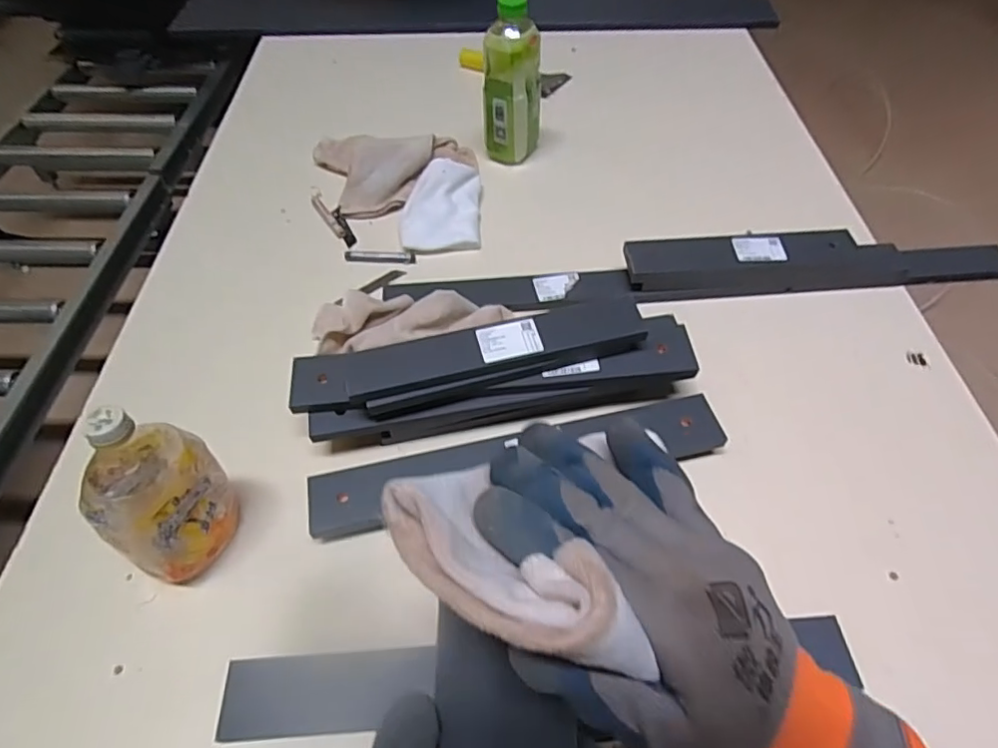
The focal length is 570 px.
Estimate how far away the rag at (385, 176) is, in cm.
89.1
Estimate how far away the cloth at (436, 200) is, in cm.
83.1
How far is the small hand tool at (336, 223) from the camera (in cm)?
85.7
